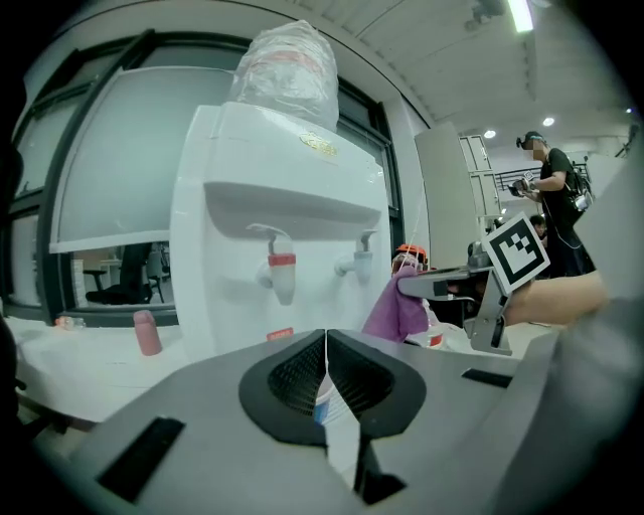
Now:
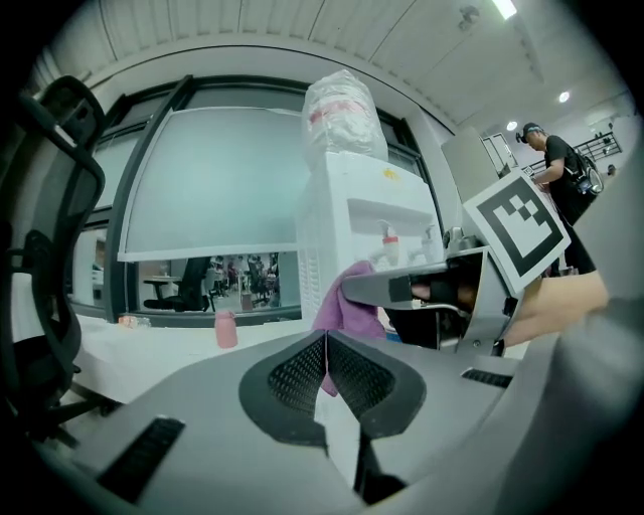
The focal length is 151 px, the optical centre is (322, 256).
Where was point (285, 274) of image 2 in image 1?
hidden
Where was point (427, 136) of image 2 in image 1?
[402, 124]
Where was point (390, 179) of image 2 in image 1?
[311, 151]
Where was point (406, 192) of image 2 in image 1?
[337, 174]
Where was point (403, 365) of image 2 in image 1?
on the gripper
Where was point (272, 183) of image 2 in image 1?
hidden
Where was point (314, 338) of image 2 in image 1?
on the gripper
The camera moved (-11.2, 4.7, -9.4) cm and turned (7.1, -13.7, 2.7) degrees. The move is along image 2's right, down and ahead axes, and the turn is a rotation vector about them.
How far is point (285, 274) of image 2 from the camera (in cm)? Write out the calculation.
Match in image 1: hidden, so can't triangulate
Depth by eye ~ 94.0 cm
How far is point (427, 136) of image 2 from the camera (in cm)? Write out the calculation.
Match in image 1: (402, 124)
Lens distortion: too large to triangulate
Depth by eye ~ 127.7 cm
